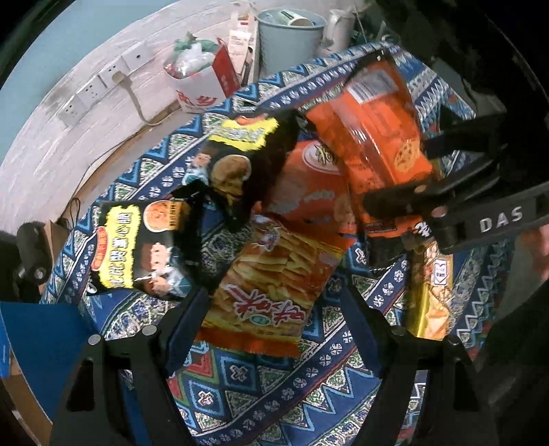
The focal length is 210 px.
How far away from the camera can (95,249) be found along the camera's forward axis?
10.8cm

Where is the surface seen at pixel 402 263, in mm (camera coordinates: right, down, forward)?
(120, 29, 168)

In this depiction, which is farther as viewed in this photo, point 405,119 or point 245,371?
point 245,371

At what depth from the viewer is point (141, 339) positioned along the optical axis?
62 mm

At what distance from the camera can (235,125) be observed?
0.14 m

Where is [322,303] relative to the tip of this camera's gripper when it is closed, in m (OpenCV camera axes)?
(0.039, 0.022, 0.027)

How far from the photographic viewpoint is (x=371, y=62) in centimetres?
9.8

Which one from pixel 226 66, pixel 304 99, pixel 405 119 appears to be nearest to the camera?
pixel 405 119

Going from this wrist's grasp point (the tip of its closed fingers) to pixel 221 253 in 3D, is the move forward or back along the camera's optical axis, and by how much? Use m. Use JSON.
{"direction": "forward", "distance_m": 0.030}

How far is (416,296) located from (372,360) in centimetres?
11.8

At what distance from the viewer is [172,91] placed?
53.7cm

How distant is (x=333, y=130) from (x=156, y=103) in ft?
2.29

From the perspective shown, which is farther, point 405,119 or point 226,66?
point 226,66

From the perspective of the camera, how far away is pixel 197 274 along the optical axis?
0.466ft

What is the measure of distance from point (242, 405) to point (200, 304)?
10.6 centimetres

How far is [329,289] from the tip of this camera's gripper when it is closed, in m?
0.06

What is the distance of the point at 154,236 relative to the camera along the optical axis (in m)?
0.12

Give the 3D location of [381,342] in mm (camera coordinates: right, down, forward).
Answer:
(41, 41, 63)

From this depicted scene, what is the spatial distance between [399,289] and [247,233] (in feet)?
0.47

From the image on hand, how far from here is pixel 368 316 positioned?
7.8 centimetres

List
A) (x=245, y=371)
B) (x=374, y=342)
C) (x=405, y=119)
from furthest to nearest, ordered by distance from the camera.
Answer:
(x=245, y=371) > (x=405, y=119) > (x=374, y=342)

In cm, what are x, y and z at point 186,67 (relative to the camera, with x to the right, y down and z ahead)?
(-22.0, -41.7, 38.3)

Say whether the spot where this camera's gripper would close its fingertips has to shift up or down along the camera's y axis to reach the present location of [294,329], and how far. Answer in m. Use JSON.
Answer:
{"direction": "down", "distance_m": 0.028}

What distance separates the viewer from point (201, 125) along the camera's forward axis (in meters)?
0.17

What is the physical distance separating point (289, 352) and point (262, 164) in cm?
12.6

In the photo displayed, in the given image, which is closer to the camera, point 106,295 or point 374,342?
point 374,342

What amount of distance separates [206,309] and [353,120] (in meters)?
0.14
